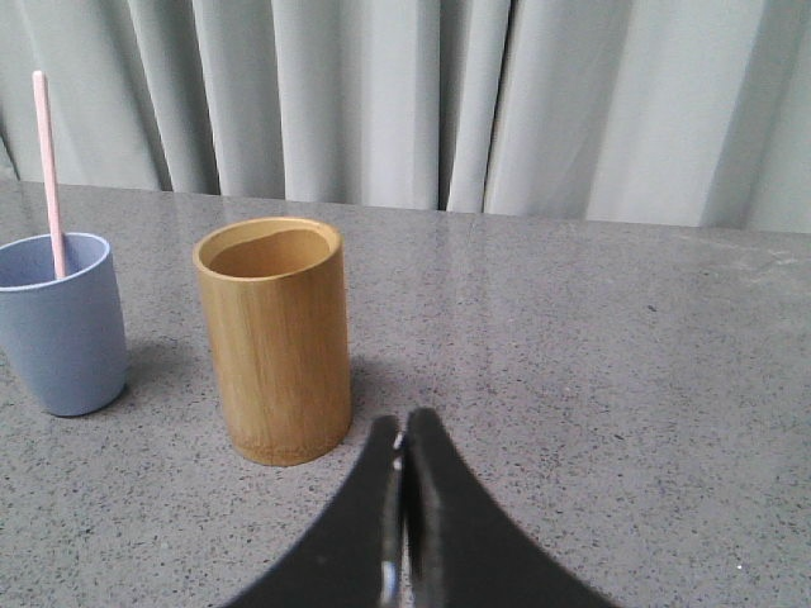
### How far from the camera would you say the blue cup is? Report lengths in cm. Just the number.
37.1

### From end to end, how long is the bamboo cylinder? Report lengths in cm. Just the number.
14.8

### The bamboo cylinder — how wide is it in reality? Report lengths in cm. Just the number.
7.6

### Depth estimate for the bamboo cylinder, please. Report lengths in cm. Just the number.
32.5

### Compute the depth of the chopstick in camera coordinates. Report lengths in cm. Just the number.
40.5

